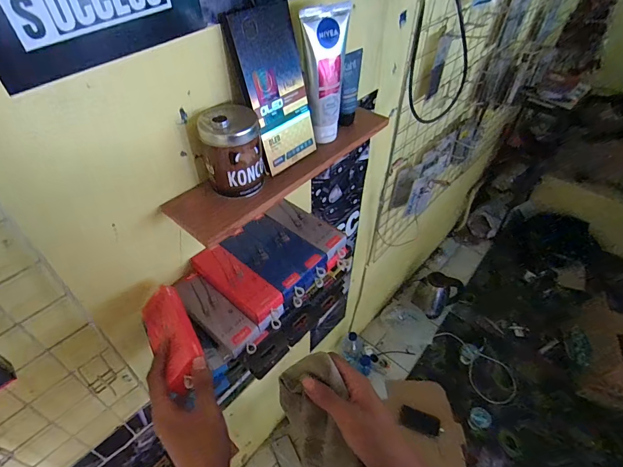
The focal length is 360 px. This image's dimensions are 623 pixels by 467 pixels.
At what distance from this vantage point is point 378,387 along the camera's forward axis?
1514 mm

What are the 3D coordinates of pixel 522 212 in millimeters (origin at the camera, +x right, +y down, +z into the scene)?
(1222, -115, 2169)

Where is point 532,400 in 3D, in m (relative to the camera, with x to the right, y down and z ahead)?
(0.914, 0.698, 1.517)

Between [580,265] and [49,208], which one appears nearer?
[49,208]

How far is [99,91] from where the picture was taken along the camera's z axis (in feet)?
1.146

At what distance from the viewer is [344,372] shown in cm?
39.9

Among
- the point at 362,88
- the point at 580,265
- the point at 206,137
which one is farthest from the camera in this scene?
the point at 580,265

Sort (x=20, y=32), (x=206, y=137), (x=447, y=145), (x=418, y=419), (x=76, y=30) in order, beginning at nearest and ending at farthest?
(x=20, y=32), (x=76, y=30), (x=206, y=137), (x=447, y=145), (x=418, y=419)

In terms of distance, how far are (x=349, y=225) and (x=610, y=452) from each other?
1293 millimetres

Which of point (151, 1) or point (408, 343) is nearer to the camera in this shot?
point (151, 1)

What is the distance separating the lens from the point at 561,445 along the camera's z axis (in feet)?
4.545

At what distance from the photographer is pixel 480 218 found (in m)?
2.197

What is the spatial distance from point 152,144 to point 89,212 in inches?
4.19

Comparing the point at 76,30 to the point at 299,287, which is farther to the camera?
the point at 299,287

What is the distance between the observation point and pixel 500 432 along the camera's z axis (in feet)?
4.694

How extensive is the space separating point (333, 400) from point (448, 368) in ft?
4.709

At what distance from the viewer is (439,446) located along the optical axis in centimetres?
138.1

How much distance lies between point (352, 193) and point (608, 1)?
156.7cm

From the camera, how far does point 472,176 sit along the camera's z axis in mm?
2025

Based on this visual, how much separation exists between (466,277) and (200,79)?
2078 millimetres

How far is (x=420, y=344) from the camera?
1.654m

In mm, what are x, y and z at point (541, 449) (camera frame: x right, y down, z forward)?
(879, 831, 1388)

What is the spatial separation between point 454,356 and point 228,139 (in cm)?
156.5
